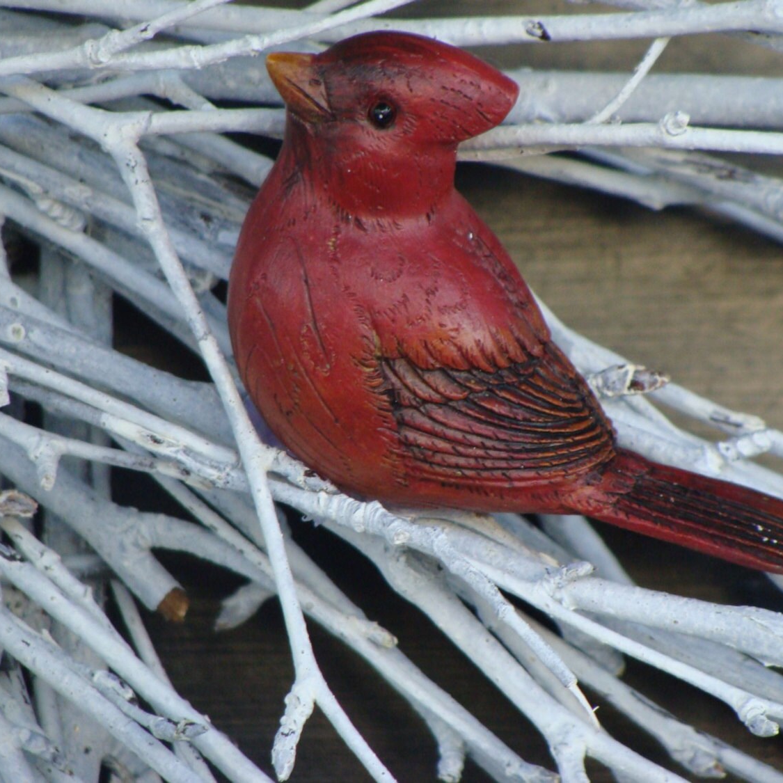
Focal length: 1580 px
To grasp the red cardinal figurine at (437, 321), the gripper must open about 44 mm.
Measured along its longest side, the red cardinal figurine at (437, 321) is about 110 mm.
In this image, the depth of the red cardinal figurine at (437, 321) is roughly 238 mm.
